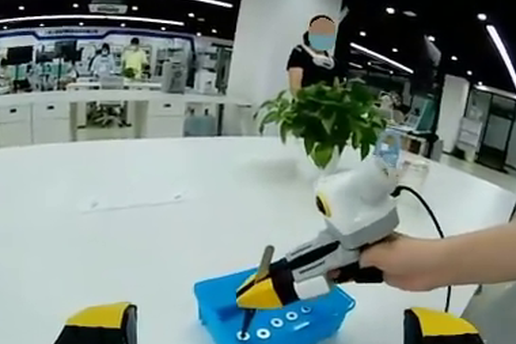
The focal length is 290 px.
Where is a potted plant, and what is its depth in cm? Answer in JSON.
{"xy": [330, 116], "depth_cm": 76.7}
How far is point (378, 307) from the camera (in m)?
0.384
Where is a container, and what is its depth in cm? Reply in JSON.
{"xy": [231, 341], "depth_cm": 24.4}
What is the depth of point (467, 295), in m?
0.411
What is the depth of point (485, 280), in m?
0.222
